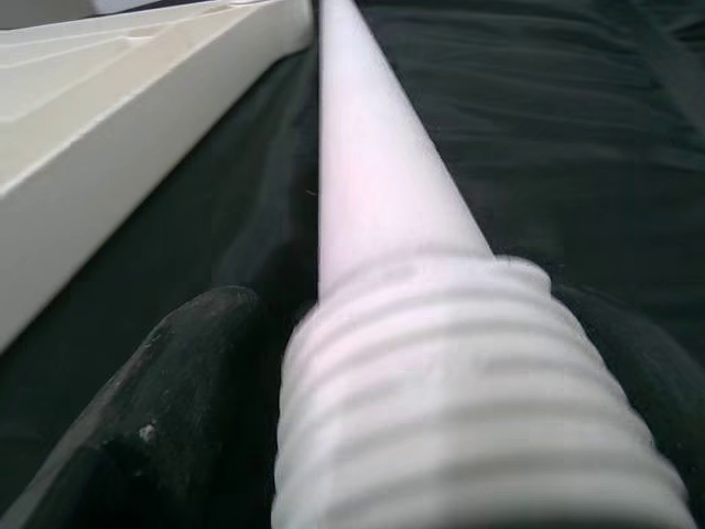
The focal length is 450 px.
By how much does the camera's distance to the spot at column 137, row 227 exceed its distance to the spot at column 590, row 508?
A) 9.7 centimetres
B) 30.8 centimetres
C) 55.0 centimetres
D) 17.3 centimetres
A) 9.7 centimetres

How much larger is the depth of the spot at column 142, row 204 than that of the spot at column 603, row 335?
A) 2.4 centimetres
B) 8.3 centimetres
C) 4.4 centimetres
B) 8.3 centimetres

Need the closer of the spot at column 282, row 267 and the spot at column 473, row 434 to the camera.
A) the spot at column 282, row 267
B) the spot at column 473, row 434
B) the spot at column 473, row 434

